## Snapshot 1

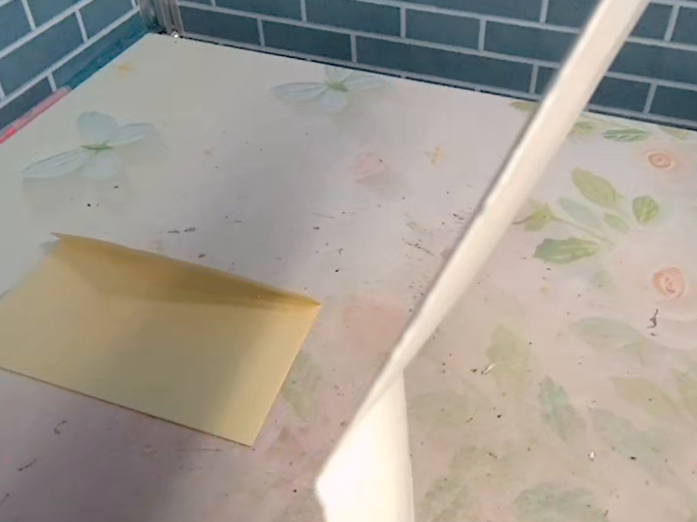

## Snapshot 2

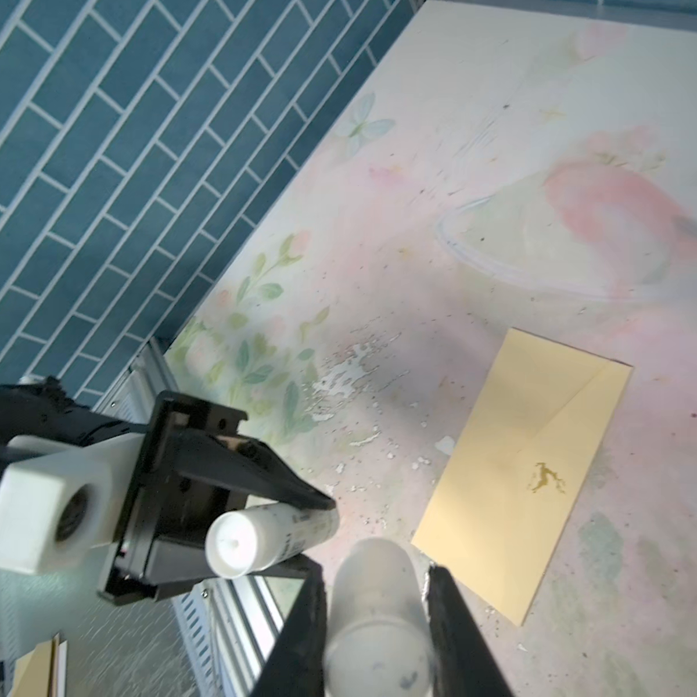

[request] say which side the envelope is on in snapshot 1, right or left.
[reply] left
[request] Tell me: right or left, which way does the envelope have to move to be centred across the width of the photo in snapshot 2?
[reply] left
